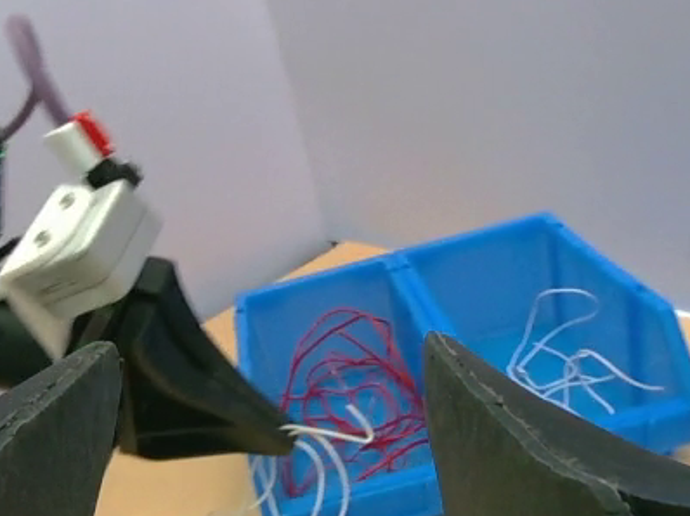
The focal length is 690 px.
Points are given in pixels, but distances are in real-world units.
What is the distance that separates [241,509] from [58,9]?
55.7 centimetres

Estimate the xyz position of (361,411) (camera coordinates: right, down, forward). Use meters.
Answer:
(0.014, 0.136, 0.609)

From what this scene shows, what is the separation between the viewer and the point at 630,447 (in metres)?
0.09

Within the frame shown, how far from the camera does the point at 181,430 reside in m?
0.32

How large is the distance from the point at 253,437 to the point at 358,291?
315mm

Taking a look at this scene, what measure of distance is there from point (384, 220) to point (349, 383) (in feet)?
1.06

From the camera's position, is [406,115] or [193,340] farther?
[406,115]

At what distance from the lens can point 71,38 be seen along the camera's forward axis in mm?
738

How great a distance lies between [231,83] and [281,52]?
0.290 ft

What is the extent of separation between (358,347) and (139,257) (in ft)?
1.41

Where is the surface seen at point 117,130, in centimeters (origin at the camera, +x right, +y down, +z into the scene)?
(-26.8, -15.0, 78.8)

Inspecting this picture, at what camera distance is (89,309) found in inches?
9.55

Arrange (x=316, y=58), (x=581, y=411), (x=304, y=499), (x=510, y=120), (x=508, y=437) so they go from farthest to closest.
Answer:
(x=316, y=58) → (x=510, y=120) → (x=581, y=411) → (x=304, y=499) → (x=508, y=437)

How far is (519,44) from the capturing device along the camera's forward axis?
664 mm

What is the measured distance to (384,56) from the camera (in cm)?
79.2

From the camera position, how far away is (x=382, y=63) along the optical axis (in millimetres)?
798

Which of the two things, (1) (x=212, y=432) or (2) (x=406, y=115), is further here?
(2) (x=406, y=115)

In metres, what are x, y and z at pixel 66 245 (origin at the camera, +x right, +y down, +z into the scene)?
(-0.095, -0.004, 0.226)

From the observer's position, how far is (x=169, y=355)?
29.5cm

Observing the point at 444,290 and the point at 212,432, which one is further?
the point at 444,290

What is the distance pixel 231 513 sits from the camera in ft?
1.75

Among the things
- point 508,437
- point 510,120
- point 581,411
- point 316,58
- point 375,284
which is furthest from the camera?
point 316,58

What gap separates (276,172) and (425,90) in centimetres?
26.4
